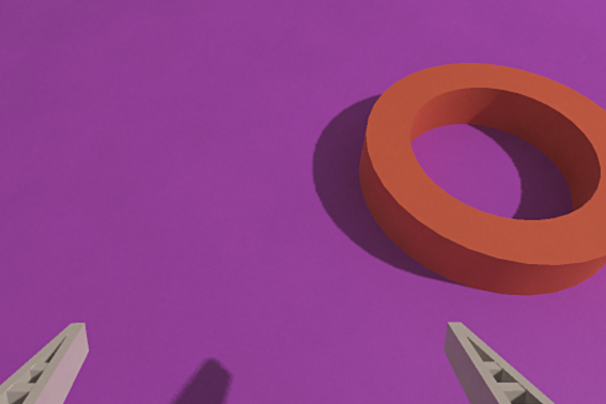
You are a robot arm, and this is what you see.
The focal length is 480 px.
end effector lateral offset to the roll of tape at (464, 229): right: 7.4 cm
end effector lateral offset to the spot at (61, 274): left: 8.4 cm
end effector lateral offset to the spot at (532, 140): right: 13.1 cm
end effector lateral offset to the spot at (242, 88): left: 1.3 cm
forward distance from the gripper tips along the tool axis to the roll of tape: 6.9 cm
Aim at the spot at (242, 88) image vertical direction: up
